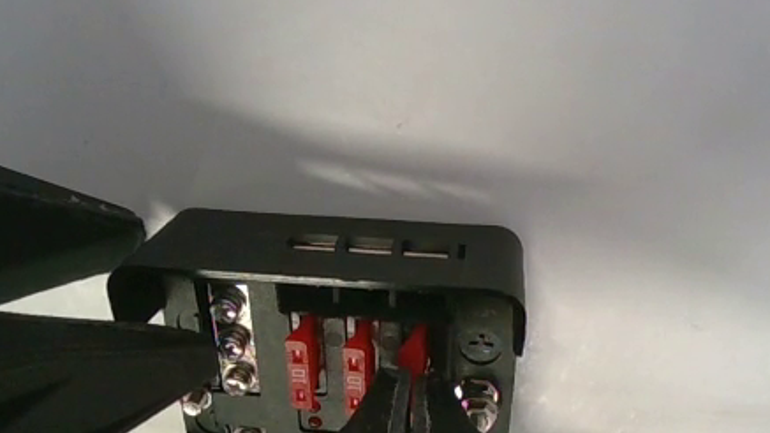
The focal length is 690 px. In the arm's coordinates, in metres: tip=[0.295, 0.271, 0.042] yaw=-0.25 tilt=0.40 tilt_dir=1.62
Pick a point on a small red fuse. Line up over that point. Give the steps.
Small red fuse: pixel (303, 352)
Spot straight below the gripper: (404, 359)
Error right in the image: about -0.022 m
Error up in the image: about 0.004 m
Image right, in the arm's axes = (cos(yaw), sin(yaw)) = (cos(-0.25), sin(-0.25)) = (0.969, -0.247)
Image up, in the arm's axes = (-sin(yaw), cos(yaw)) = (0.247, 0.969)
Move = error right * image right + error up * image up = -0.022 * (0.969, -0.247) + 0.004 * (0.247, 0.969) = (-0.020, 0.009) m
New position = tip + move = (0.295, 0.271) + (-0.020, 0.009) = (0.275, 0.280) m
Distance to move = sqrt((-0.020)^2 + 0.009^2) = 0.022 m
Lined up to begin with (within 0.02 m)? 0.022 >= 0.02, so no
